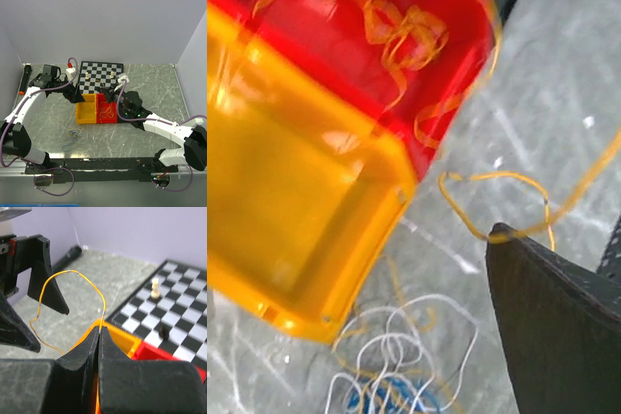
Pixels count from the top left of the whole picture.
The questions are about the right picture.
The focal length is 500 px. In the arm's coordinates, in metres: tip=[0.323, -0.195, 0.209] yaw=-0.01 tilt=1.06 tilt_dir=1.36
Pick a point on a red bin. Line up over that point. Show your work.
Red bin: pixel (379, 25)
Where the gripper would land: (260, 238)
Error right in the image ≈ 0.080 m
Error up in the image ≈ 0.159 m
Image right, in the arm's axes = (cos(yaw), sin(yaw)) = (cos(-0.01), sin(-0.01)) = (1.000, -0.010)
Image up, in the arm's axes = (-sin(yaw), cos(yaw)) = (0.010, 1.000)
Move = error right × image right + error up × image up = 0.080 × (1.000, -0.010) + 0.159 × (0.010, 1.000) = (0.082, 0.158) m
Target = tip + move = (0.323, -0.195) + (0.082, 0.158) = (0.405, -0.037) m
Length of the move = √(0.082² + 0.158²) = 0.178 m
Lined up already (within 0.02 m)? 0.178 ≥ 0.02, so no
